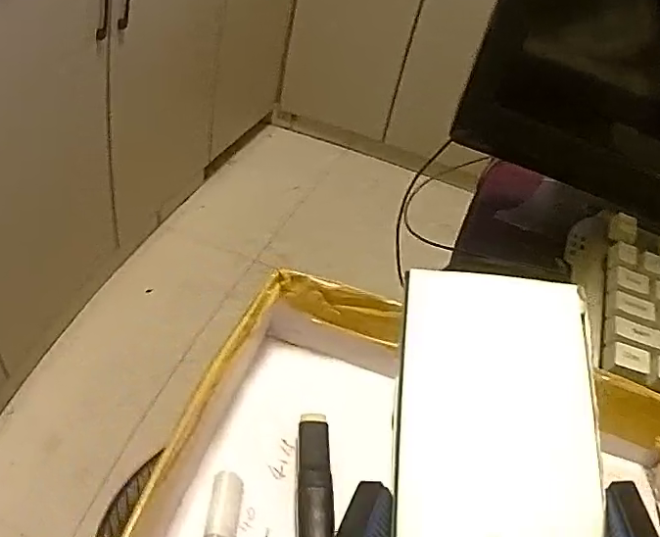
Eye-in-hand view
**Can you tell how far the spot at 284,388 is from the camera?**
10.9 inches

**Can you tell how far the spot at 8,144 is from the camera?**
32.1 inches

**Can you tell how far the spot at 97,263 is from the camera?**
46.8 inches

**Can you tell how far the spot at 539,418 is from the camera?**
4.5 inches

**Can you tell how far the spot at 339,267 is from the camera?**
54.8 inches

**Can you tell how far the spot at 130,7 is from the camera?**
37.5 inches

